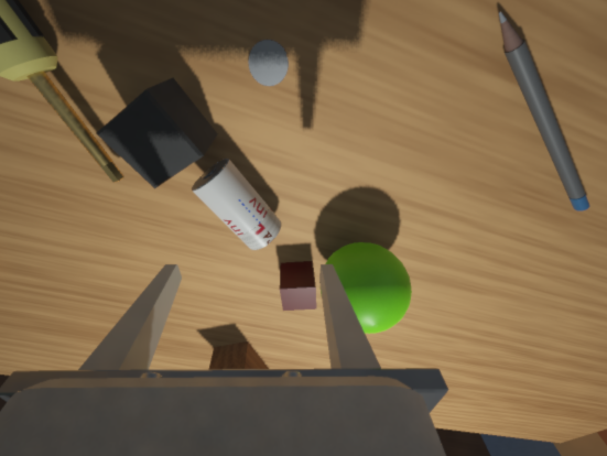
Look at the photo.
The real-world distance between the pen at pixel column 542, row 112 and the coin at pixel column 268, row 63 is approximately 13 centimetres.
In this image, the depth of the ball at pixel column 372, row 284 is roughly 15 centimetres.
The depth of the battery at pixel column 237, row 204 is 13 centimetres.
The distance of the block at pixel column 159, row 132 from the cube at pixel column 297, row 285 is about 12 centimetres.
